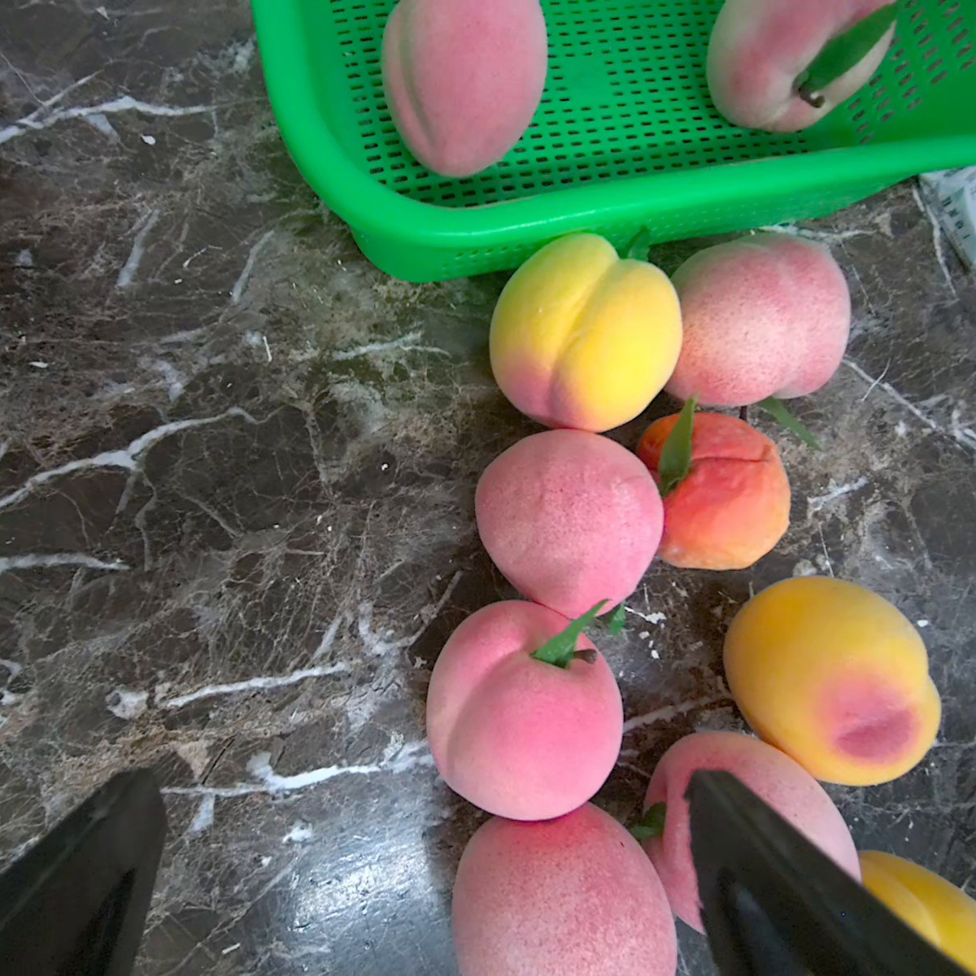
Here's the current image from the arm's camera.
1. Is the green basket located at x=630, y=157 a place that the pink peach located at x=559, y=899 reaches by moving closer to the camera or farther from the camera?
farther
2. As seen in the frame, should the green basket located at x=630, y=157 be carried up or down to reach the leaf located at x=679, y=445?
down
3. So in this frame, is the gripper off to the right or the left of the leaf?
left
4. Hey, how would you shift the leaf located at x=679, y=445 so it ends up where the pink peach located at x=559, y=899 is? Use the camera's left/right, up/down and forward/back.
left 0.064 m, down 0.153 m and back 0.048 m
